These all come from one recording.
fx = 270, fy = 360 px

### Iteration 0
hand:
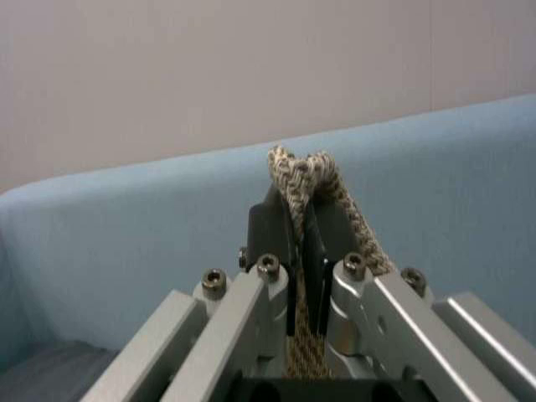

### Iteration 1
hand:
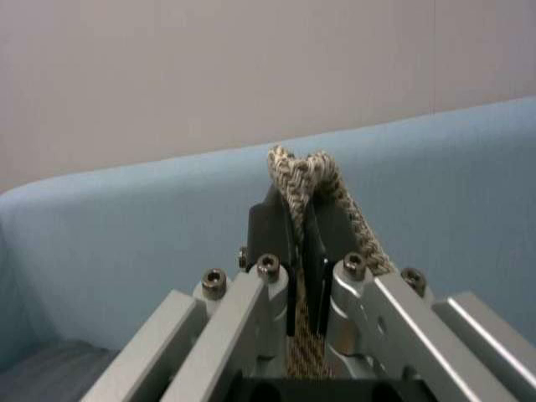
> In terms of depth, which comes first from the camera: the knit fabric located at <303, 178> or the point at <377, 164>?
The knit fabric located at <303, 178> is nearer.
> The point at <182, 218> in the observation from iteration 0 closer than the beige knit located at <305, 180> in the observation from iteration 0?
no
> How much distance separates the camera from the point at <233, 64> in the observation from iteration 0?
Estimated at 56.9 centimetres.
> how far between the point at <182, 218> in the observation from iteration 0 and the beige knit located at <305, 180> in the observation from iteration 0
My estimate is 49.1 centimetres.
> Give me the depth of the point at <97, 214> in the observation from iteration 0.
Around 62.7 centimetres.
